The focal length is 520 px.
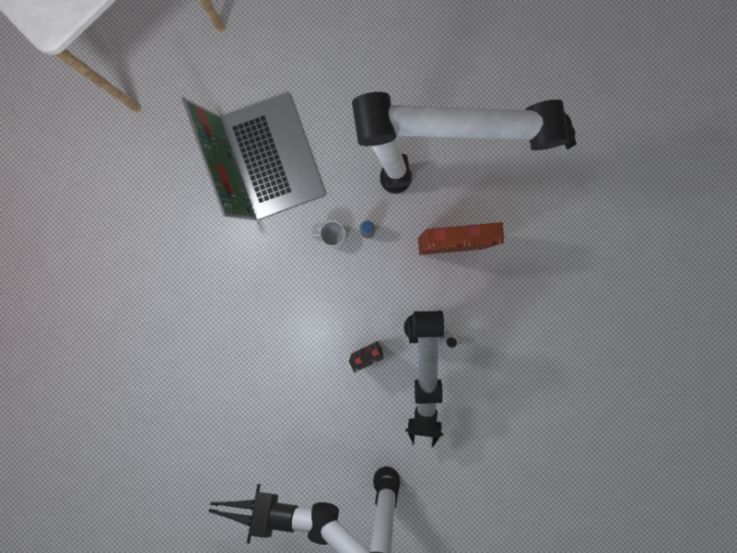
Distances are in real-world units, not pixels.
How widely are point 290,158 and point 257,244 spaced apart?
0.297 metres

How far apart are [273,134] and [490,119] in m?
0.848

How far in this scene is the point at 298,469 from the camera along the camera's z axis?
1.677 metres

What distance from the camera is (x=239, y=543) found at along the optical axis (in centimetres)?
167.7

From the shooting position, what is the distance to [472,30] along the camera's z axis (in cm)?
168.7

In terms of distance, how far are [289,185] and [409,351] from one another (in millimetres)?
660

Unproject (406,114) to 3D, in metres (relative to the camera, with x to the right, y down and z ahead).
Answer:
(0.075, -0.318, 1.024)

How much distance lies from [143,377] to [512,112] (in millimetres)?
1370

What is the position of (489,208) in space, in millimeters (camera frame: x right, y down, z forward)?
(391, -219, 1680)

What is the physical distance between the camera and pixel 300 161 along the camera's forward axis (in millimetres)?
1676

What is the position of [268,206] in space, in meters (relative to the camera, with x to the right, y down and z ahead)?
(-0.322, -0.224, 1.676)

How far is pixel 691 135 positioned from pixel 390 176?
3.287ft

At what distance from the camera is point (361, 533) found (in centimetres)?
167.3

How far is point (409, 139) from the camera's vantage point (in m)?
1.685

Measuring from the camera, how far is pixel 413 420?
5.038 feet

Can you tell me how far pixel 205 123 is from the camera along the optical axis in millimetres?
1552

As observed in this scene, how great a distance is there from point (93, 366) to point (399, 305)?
101.3 centimetres

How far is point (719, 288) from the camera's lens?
166.8 cm
